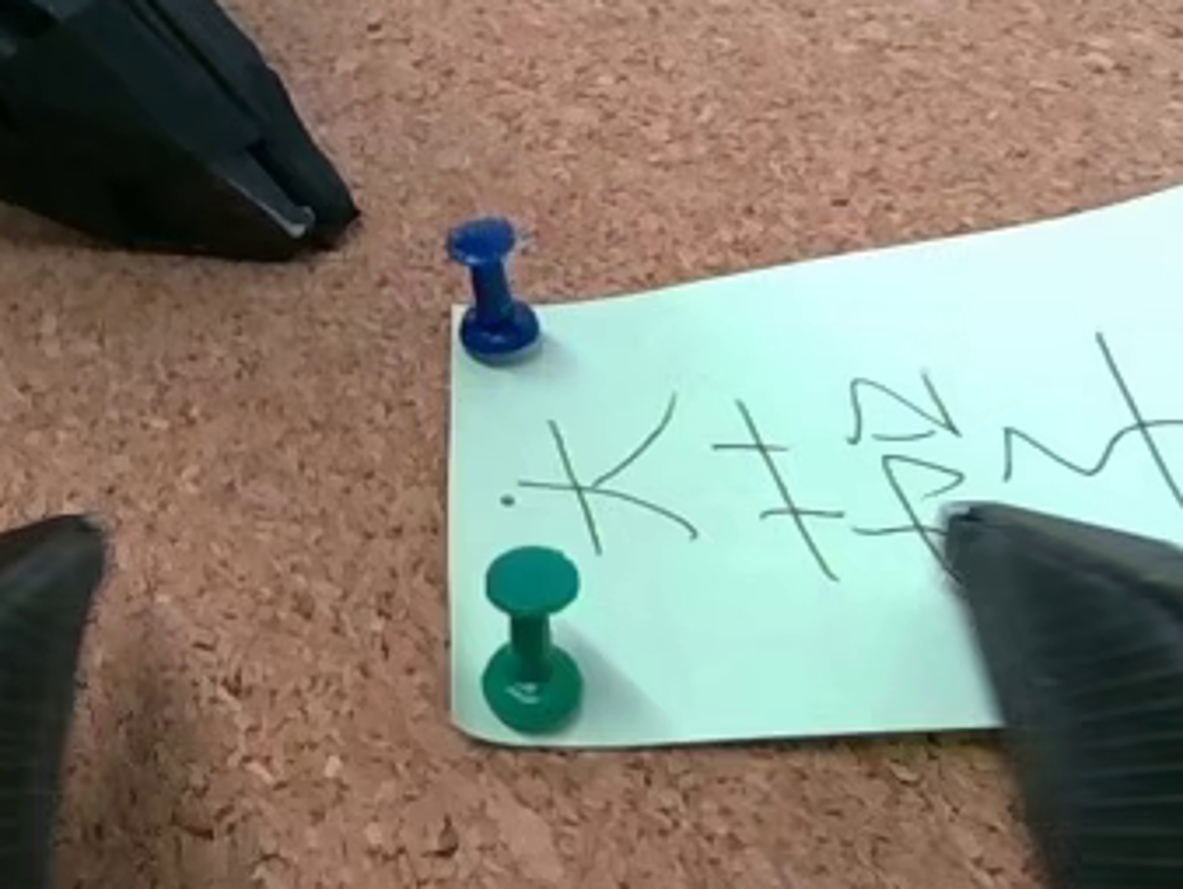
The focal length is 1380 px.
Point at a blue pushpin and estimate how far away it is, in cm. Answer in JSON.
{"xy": [498, 285], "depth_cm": 12.9}
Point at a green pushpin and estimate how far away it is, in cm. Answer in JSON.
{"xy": [523, 635], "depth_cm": 10.1}
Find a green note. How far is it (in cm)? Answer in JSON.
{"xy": [971, 484], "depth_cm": 11.9}
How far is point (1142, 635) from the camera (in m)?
0.080
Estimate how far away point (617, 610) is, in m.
0.112
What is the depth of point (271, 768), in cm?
10.4
